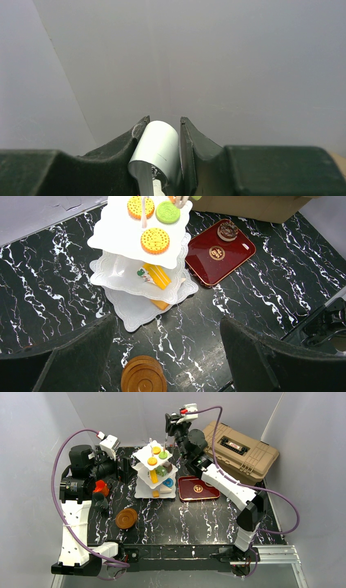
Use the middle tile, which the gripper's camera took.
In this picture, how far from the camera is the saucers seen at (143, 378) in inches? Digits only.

17.3

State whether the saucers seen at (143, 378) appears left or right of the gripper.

left

